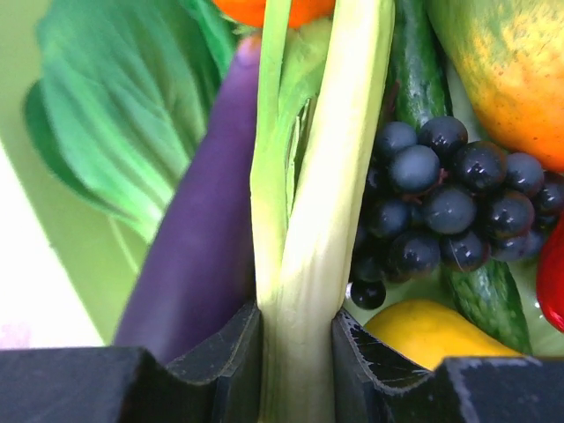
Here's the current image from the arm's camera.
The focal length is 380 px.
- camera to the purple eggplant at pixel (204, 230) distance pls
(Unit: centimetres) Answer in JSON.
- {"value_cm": 13.7}
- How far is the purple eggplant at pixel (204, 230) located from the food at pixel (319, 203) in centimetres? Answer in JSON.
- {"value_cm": 4.5}
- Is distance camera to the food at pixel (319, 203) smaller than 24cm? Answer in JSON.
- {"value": true}
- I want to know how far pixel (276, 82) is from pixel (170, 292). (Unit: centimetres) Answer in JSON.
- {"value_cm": 7.8}
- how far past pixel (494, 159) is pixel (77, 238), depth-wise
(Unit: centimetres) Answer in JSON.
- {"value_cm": 9.0}
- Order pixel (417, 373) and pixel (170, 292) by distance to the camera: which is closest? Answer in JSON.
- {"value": "pixel (417, 373)"}
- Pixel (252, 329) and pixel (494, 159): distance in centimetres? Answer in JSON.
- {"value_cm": 9.8}
